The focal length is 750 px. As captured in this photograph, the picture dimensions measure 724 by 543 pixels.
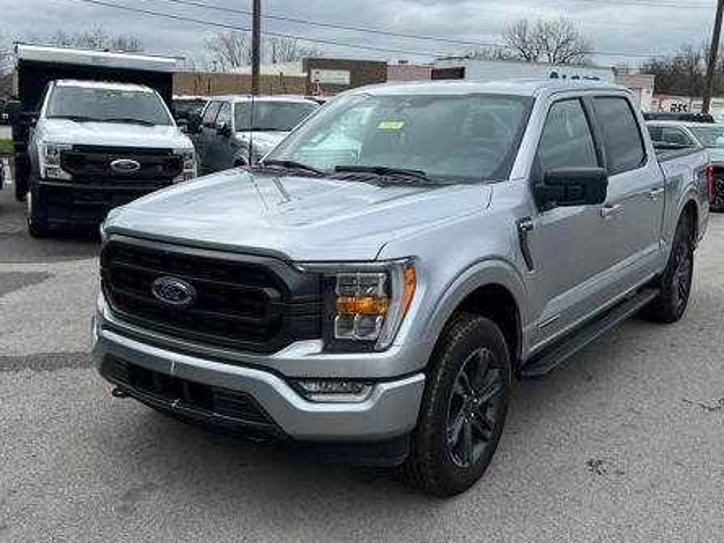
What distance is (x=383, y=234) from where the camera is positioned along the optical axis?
296cm

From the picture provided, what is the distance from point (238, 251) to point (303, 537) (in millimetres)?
1186

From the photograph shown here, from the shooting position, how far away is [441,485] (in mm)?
3229

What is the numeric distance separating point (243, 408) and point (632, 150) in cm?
362

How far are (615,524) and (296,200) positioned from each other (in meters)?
1.97

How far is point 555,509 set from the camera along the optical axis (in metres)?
3.32

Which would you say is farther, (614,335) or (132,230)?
(614,335)

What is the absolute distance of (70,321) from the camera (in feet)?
19.5

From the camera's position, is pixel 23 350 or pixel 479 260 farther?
pixel 23 350

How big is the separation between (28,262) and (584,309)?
6.10 meters

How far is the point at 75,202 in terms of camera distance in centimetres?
856

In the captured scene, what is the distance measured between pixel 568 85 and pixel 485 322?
6.50 ft

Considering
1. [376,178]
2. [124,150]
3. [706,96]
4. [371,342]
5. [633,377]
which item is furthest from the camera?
[706,96]

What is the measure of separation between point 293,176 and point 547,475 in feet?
6.61

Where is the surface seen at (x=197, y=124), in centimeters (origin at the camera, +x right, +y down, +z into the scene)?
(-244, -218, 1105)

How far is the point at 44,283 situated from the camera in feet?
23.5

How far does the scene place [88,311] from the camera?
245 inches

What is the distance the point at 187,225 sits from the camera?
314 centimetres

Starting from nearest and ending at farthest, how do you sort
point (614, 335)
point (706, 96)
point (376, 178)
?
point (376, 178), point (614, 335), point (706, 96)

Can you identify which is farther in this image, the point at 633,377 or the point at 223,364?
the point at 633,377

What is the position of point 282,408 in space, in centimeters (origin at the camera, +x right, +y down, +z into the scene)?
(-30, 52, 284)

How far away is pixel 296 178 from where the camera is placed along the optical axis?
4042mm

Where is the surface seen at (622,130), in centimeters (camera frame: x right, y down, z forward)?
(183, -99, 522)
